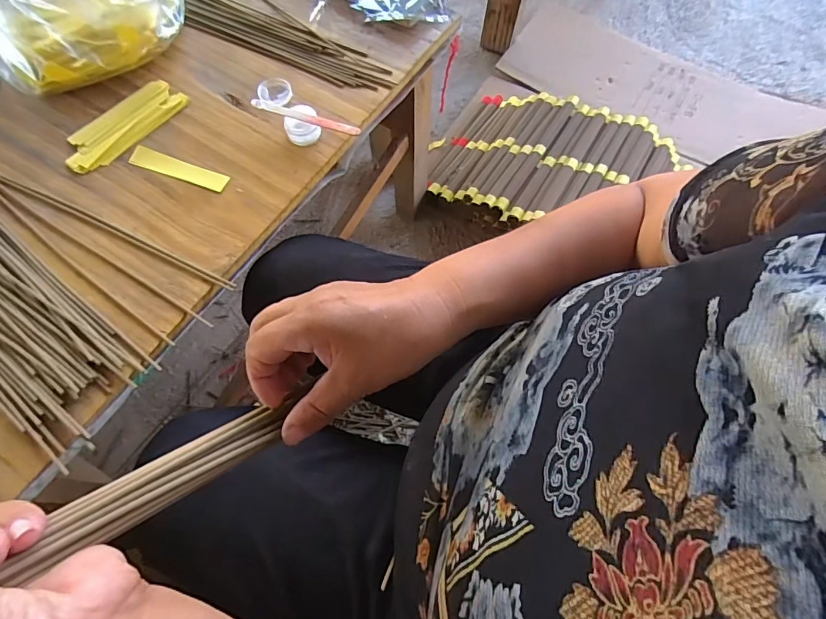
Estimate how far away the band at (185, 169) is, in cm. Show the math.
Endpoints: (132, 153), (226, 187)
True size ~ 10.7 cm
Size in pixels = sqrt((226 - 132)**2 + (187 - 153)**2) = 100 px
Focal length ~ 440 px
Depth = focal length * true size / size in pixels = 440 * 10.7 / 100 = 47.1 cm
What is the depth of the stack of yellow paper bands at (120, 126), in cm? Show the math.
Endpoints: (67, 167), (178, 92)
True size ~ 14.9 cm
Size in pixels = sqrt((178 - 67)**2 + (167 - 92)**2) = 134 px
Depth = focal length * true size / size in pixels = 440 * 14.9 / 134 = 48.9 cm
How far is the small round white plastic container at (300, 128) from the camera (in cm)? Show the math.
Endpoints: (302, 104), (302, 146)
True size ~ 4.6 cm
Size in pixels = 146 - 104 = 42 px
Depth = focal length * true size / size in pixels = 440 * 4.6 / 42 = 48.2 cm
